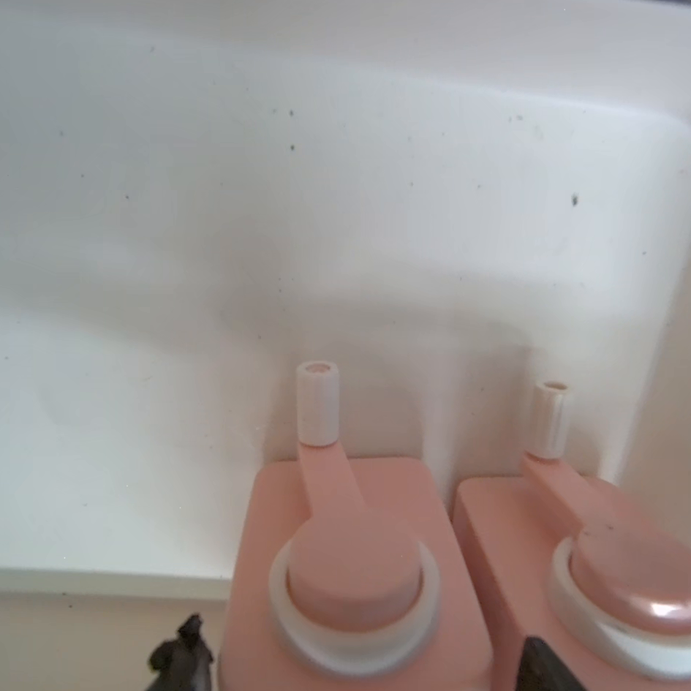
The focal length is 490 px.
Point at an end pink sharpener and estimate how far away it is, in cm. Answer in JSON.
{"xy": [357, 646], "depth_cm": 8.9}
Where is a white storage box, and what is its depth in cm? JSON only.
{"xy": [55, 191], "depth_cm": 12.9}
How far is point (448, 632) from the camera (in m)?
0.097
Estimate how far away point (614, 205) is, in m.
0.136
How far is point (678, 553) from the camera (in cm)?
10.8
